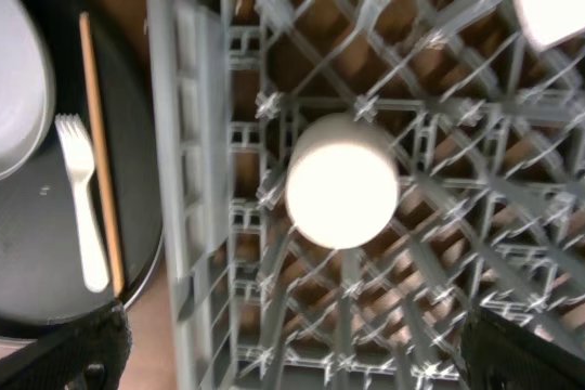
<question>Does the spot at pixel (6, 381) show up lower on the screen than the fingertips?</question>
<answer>Yes.</answer>
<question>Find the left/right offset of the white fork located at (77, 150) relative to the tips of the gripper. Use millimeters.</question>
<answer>Estimate: 190 mm to the left.</answer>
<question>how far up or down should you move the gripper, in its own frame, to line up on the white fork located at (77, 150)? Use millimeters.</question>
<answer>You'd move 20 mm down.</answer>
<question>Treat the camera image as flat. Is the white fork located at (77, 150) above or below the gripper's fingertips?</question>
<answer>The white fork located at (77, 150) appears above the gripper's fingertips in the camera image.</answer>
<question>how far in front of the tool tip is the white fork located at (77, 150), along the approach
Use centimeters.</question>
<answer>21.8 cm forward.</answer>
